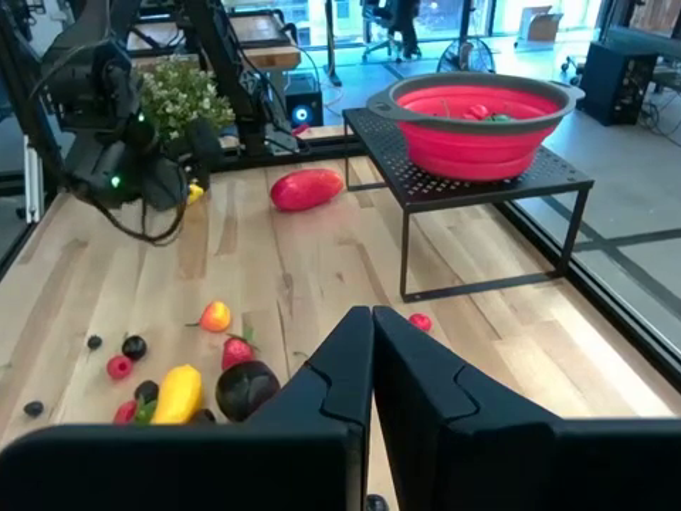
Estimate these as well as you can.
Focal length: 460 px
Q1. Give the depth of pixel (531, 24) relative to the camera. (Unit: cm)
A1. 417.4

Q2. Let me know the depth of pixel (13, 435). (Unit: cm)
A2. 41.0

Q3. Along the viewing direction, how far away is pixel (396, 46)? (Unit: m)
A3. 4.109

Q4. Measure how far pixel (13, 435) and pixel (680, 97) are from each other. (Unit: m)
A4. 3.822

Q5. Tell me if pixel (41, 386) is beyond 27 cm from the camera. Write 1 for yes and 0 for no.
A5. 1

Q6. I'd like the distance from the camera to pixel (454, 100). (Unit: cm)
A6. 58.5

